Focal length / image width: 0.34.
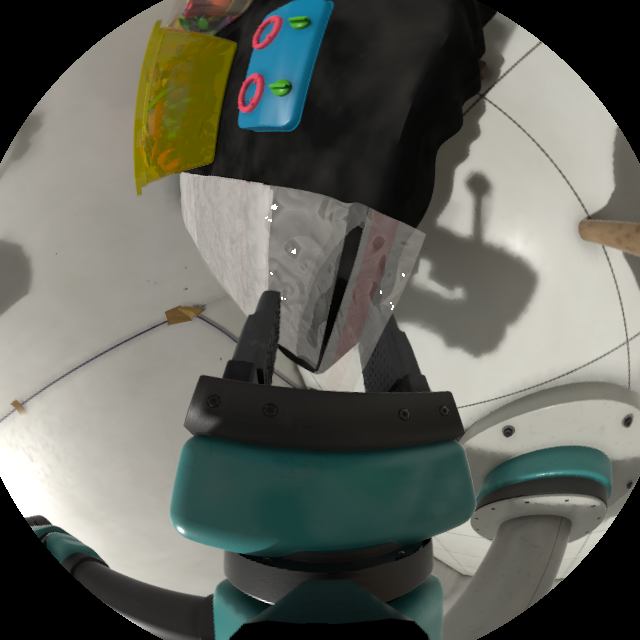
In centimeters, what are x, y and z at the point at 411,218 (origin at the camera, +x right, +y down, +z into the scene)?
(5.4, -6.0, 11.0)

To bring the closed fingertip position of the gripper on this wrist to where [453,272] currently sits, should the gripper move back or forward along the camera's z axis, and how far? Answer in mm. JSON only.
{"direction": "forward", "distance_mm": 145}

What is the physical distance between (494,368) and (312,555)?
38.0 cm

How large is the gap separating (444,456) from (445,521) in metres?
0.022

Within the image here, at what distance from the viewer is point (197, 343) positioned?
56.6 cm

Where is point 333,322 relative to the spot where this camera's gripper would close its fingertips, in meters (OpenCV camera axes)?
(0.006, 0.001, 0.002)

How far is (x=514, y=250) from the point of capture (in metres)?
0.192

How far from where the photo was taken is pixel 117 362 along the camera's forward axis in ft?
1.320

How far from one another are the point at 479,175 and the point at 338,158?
0.256m

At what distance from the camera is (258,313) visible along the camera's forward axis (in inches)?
3.89

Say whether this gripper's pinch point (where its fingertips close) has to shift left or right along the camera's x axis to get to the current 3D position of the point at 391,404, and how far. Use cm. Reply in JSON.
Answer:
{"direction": "right", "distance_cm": 2.2}

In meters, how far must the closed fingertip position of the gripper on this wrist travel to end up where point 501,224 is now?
0.278

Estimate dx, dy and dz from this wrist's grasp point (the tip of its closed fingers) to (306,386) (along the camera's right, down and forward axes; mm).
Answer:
(-54, 254, 664)

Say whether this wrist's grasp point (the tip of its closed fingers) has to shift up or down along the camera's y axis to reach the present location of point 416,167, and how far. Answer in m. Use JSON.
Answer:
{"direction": "up", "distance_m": 0.075}

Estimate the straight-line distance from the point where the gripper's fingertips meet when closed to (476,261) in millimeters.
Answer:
262

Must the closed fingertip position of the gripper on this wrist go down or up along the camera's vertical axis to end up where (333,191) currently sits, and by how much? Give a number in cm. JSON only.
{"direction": "up", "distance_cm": 6.4}

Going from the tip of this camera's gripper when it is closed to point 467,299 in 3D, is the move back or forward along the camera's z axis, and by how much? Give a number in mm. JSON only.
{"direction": "forward", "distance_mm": 143}

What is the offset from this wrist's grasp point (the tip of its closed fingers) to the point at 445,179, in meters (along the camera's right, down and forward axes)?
(0.176, -0.200, 0.090)

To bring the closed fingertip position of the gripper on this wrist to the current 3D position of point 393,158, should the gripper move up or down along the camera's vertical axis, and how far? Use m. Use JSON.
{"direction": "up", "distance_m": 0.066}

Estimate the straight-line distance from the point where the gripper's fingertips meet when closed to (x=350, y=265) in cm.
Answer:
4.1
